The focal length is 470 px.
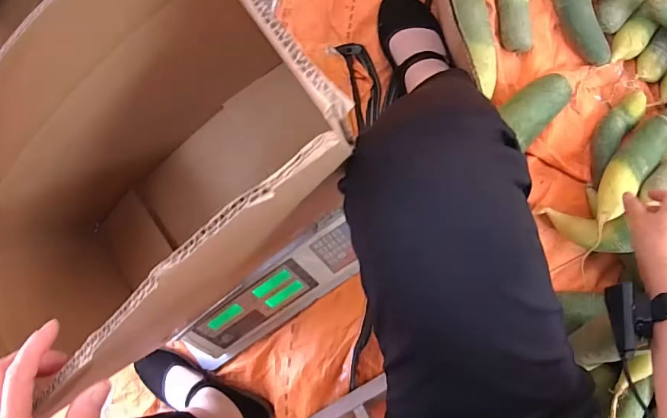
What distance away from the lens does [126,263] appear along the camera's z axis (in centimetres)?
59.2

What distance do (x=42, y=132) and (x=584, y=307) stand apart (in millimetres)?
691

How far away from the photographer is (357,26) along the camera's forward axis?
25.91 inches

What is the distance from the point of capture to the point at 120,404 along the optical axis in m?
0.723

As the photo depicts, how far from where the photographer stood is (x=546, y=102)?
59.3 cm

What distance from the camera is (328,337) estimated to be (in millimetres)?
668

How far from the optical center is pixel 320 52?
64.2 cm

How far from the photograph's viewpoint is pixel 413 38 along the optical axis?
0.589 meters

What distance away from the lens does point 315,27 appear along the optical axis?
663 mm

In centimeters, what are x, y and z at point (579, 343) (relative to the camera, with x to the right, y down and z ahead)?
(34.6, 18.4, 57.8)

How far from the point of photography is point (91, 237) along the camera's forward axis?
0.585 m

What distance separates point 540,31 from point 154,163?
0.580 metres

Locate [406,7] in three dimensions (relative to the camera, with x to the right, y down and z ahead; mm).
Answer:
(95, -300, 642)

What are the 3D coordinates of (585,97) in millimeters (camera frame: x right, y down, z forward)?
(379, -188, 641)

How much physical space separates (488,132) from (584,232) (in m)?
0.416
